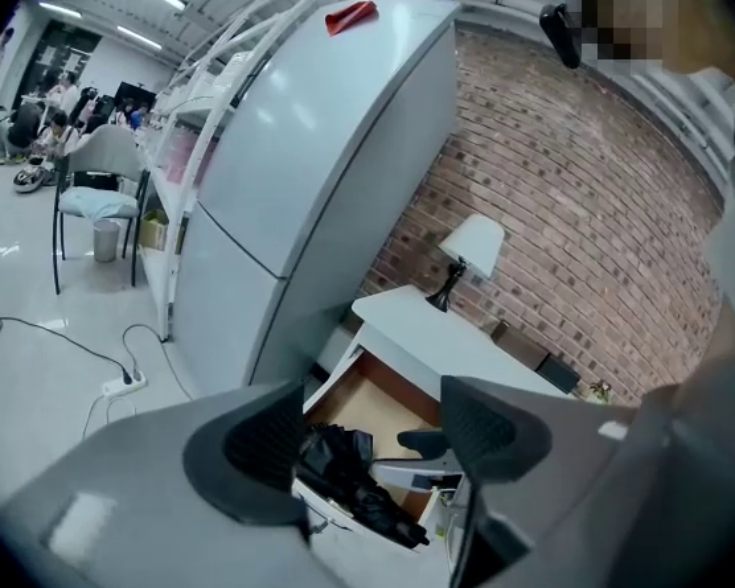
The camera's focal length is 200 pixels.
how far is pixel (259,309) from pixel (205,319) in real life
30.4 centimetres.
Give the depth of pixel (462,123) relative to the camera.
72.6 centimetres.
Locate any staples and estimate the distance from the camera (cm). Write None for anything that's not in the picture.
None
